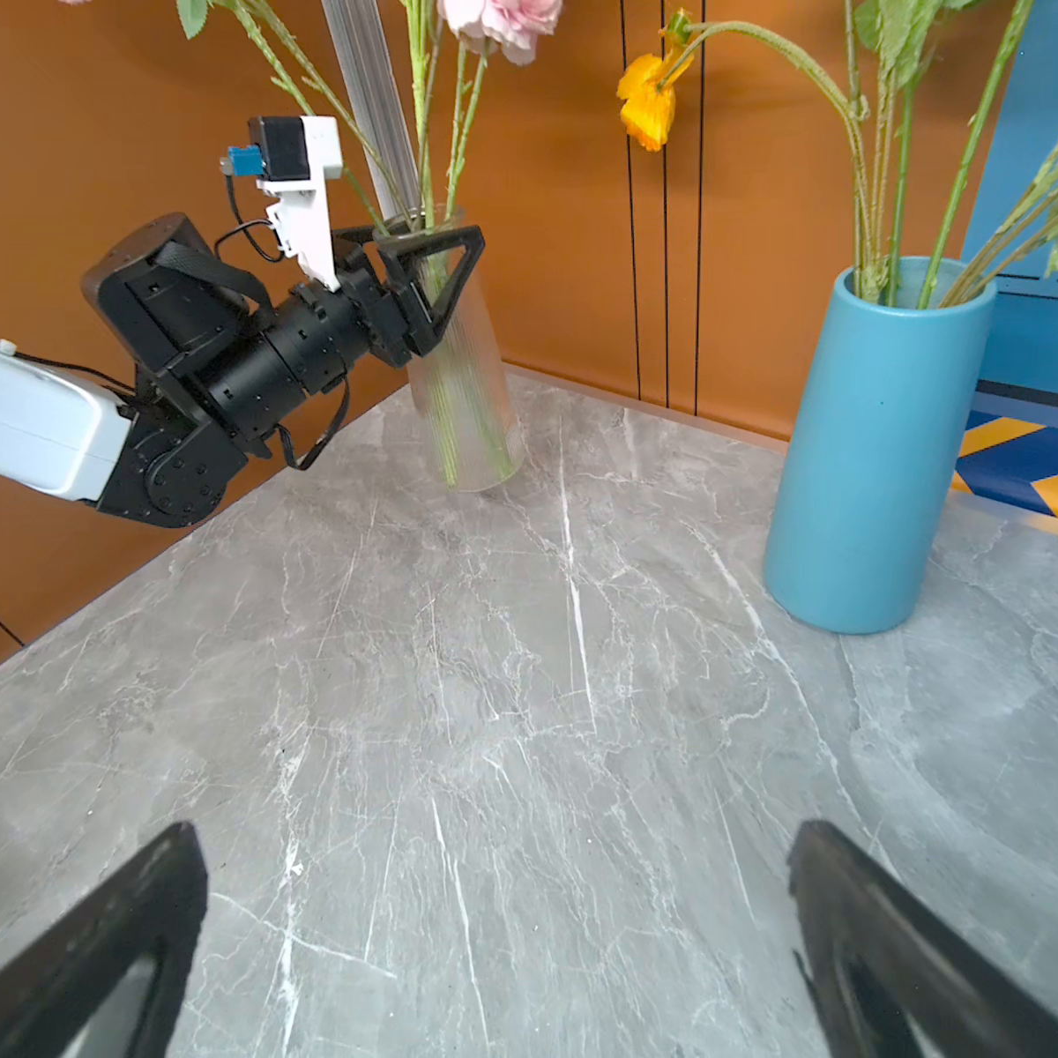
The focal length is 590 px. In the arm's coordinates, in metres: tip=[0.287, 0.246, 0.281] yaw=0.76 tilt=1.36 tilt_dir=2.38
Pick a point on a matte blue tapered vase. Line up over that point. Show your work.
Matte blue tapered vase: pixel (883, 413)
Going straight down, the gripper lands: below the picture
Gap right in the picture ≈ 0.191 m
Gap up in the picture ≈ 0.231 m
Picture right, in the arm's axes = (cos(yaw), sin(yaw)) = (cos(0.76), sin(0.76)) = (0.725, 0.689)
Picture up, in the arm's axes = (-sin(yaw), cos(yaw)) = (-0.689, 0.725)
Move = gap right · picture right + gap up · picture up = 0.191 · (0.725, 0.689) + 0.231 · (-0.689, 0.725) = (-0.021, 0.299) m
New position = tip + move = (0.287, 0.246) + (-0.021, 0.299) = (0.266, 0.545) m
Length of the move = √((-0.021)² + 0.299²) = 0.300 m
Lined up to begin with (within 0.02 m)? 0.300 ≥ 0.02, so no
